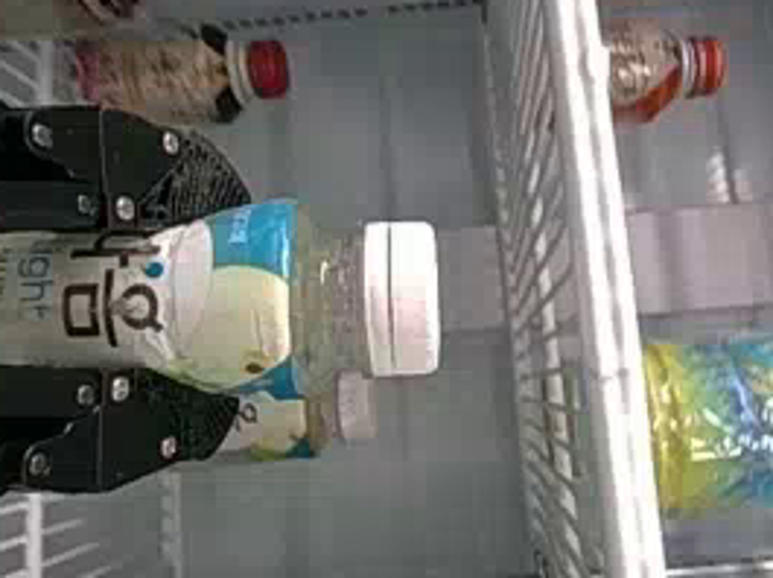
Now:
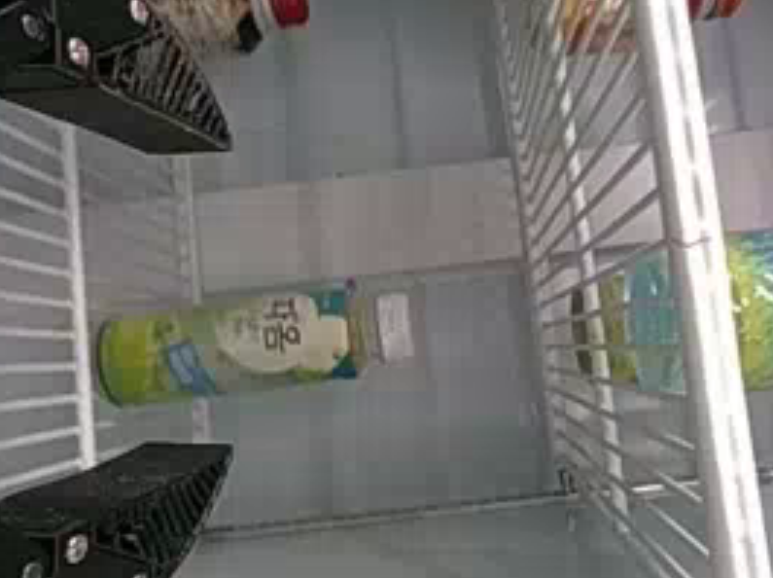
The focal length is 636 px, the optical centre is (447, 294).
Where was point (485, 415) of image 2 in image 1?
[462, 488]
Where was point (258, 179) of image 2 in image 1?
hidden
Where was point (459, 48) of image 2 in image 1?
[448, 114]
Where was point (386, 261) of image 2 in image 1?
hidden
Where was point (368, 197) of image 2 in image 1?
hidden
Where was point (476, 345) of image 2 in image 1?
[456, 415]
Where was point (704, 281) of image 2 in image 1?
[620, 417]
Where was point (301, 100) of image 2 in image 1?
[290, 163]
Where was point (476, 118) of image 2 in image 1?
[464, 184]
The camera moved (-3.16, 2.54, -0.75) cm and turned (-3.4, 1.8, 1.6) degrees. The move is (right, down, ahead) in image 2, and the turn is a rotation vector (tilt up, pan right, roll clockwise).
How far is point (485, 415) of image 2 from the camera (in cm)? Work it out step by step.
Match in image 1: (462, 488)
Lens distortion: small
Without the rotation = (462, 488) rotated by (3.4, -1.8, -1.6) degrees = (447, 447)
Parallax in x = 447 - 485 = -38 px
Pixels from centre = 447 - 447 = 0 px
Depth = (focal length * move right - pixels from centre * move ahead) / parallax = (636 * (-3.16) - 0 * (-0.75)) / (-38) = (-2009.76 - 0) / (-38) = -2009.76 / (-38) = 52.9 cm
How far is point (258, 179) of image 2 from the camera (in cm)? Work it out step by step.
Match in image 1: hidden, so can't triangulate
Estimated depth: about 54.2 cm
